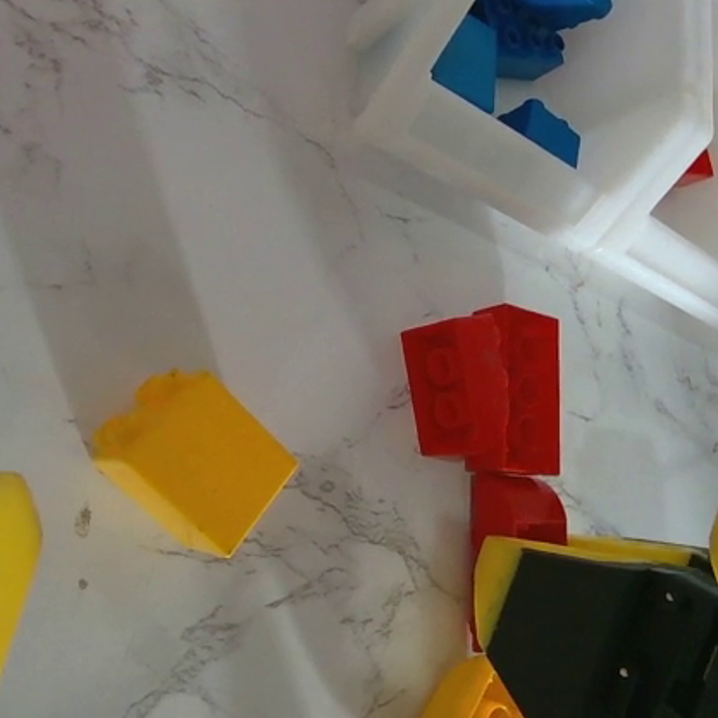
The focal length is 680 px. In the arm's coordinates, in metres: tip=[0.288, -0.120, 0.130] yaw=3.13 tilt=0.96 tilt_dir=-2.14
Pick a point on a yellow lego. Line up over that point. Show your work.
Yellow lego: pixel (193, 457)
Where the gripper would land: (155, 494)
Error right in the image: about 0.009 m
Error up in the image: about 0.009 m
Image right, in the arm's axes = (cos(yaw), sin(yaw)) = (cos(3.13), sin(3.13)) = (-1.000, 0.012)
Image up, in the arm's axes = (-sin(yaw), cos(yaw)) = (-0.012, -1.000)
Move = error right * image right + error up * image up = 0.009 * (-1.000, 0.012) + 0.009 * (-0.012, -1.000) = (-0.009, -0.009) m
New position = tip + move = (0.288, -0.120) + (-0.009, -0.009) = (0.279, -0.129) m
Length of the move = sqrt((-0.009)^2 + (-0.009)^2) = 0.013 m
Already lined up (within 0.02 m)? 0.013 < 0.02, so yes
